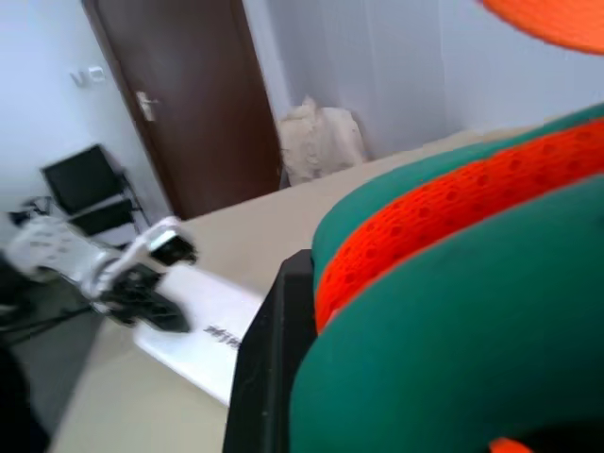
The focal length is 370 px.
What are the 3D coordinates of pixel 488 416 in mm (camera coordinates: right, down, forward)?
(27, 26, 51)

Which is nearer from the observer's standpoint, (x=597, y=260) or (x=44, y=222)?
(x=597, y=260)

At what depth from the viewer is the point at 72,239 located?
399mm

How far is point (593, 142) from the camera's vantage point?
61 mm

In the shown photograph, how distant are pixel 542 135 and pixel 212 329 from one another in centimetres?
33.0

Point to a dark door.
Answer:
(190,105)

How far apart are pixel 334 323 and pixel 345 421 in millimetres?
16

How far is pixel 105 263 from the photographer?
1.269 feet

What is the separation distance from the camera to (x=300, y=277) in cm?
8.2

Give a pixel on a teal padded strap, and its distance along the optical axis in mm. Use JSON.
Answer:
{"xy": [453, 312], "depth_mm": 53}

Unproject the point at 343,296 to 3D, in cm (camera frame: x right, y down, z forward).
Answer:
(0.9, 1.3, 7.1)

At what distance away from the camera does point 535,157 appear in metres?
0.064

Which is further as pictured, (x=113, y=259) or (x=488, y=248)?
(x=113, y=259)

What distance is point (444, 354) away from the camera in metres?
0.052

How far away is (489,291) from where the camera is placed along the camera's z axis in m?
0.052

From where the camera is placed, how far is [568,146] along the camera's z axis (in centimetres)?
6.2

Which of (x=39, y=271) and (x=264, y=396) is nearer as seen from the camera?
(x=264, y=396)

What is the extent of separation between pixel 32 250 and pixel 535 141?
45.7cm
